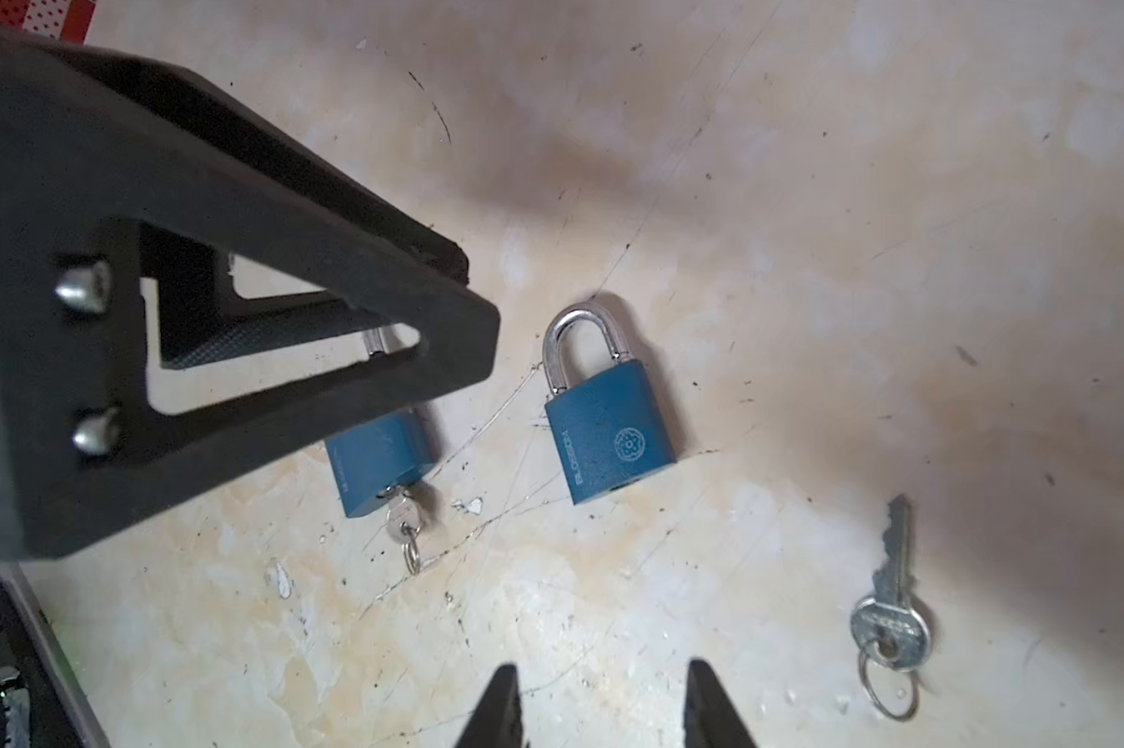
For the silver shackle at x=585, y=312 to end up at the key at x=402, y=506, does it shift right or left? Return JSON.
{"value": "left"}
Is the padlock at x=608, y=426 too wide for the jaws at an opening of 2 in? Return JSON.
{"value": false}
Along the horizontal axis of the image, is the padlock at x=608, y=426 left or right of the key at x=402, y=506? Return JSON.
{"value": "right"}
Tell me if the silver shackle at x=585, y=312 is up or down from the key at x=402, y=506 in this photo. Return JSON.
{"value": "up"}
On screen, must the silver shackle at x=585, y=312 move down or up to reach the padlock at x=608, y=426? Return JSON.
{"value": "down"}
